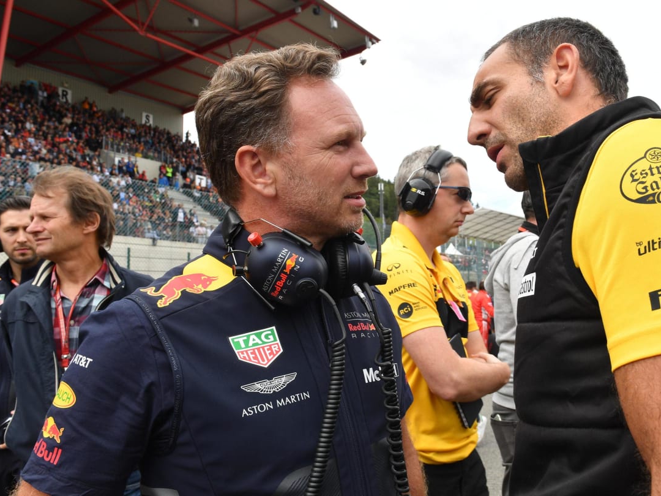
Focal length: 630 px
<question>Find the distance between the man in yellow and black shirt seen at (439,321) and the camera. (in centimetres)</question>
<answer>About 141.3 cm from the camera.</answer>
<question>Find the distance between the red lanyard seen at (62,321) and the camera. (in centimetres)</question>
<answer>About 162.4 cm from the camera.</answer>
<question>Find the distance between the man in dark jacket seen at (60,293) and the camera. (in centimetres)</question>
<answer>About 168.5 cm from the camera.</answer>
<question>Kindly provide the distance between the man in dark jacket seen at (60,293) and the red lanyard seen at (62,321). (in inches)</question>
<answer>approx 3.9 in</answer>
